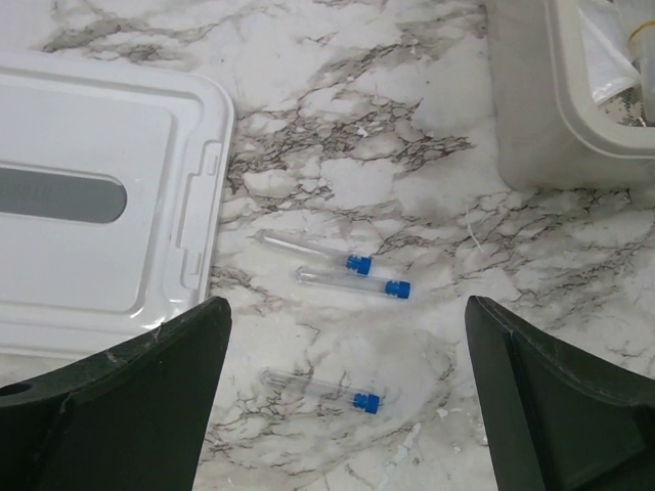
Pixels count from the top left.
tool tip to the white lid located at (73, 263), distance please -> around 0.246m
